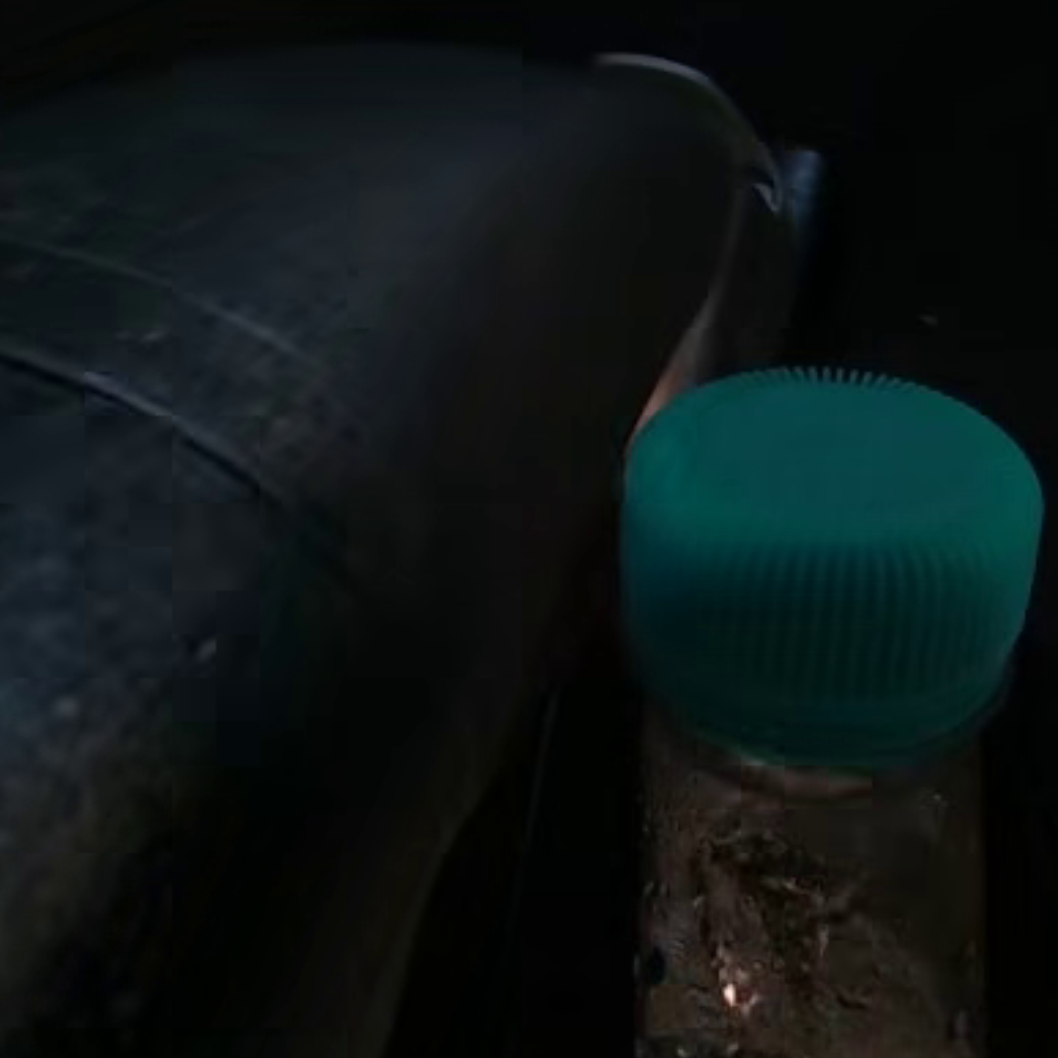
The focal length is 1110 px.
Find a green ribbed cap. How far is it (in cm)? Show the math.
Position in the image: (826, 553)
Opposite edges: (622, 554), (1029, 583)
Span in the image = sqrt((1029 - 622)^2 + (583 - 554)^2) = 408 px
Physical span ≈ 2.7 cm
Distance = focal length * physical span / span in the image = 1110 * 2.7 / 408 = 7.3 cm
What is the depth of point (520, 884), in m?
0.069
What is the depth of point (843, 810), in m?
0.076
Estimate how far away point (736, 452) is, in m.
0.076
